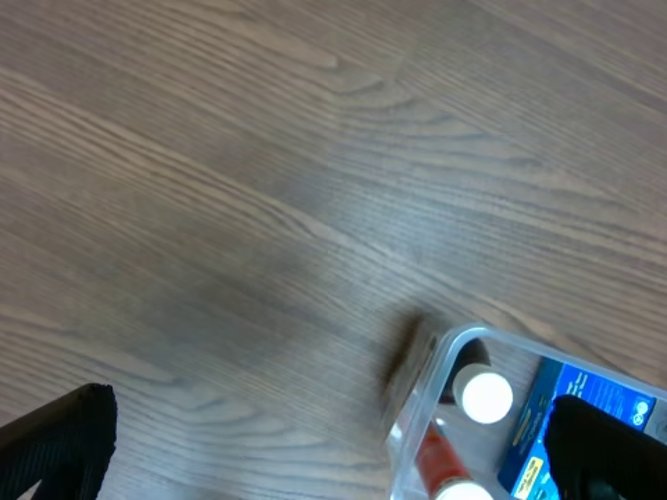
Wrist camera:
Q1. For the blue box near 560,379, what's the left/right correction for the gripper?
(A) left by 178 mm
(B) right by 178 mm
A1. B

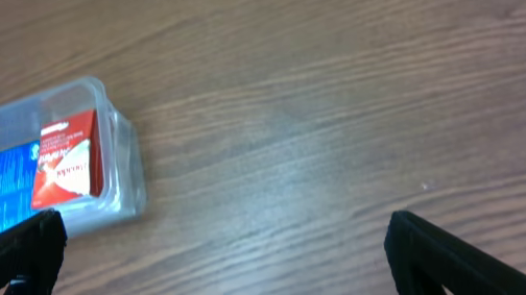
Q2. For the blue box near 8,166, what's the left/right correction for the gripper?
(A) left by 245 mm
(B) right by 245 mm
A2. A

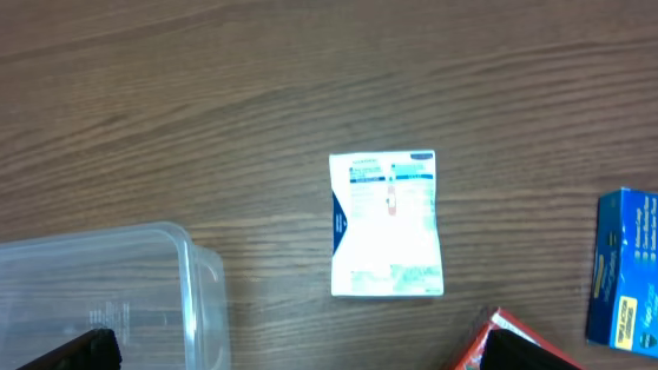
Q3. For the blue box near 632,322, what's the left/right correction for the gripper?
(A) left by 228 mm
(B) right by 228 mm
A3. B

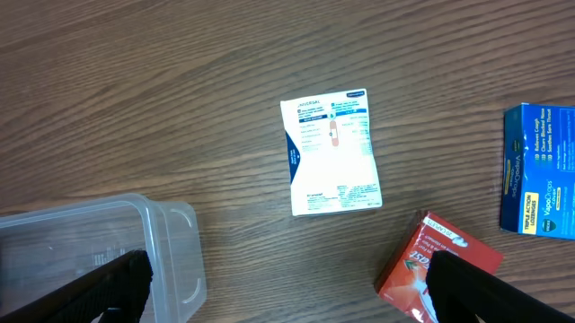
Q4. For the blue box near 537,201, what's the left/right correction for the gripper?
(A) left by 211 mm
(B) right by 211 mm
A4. B

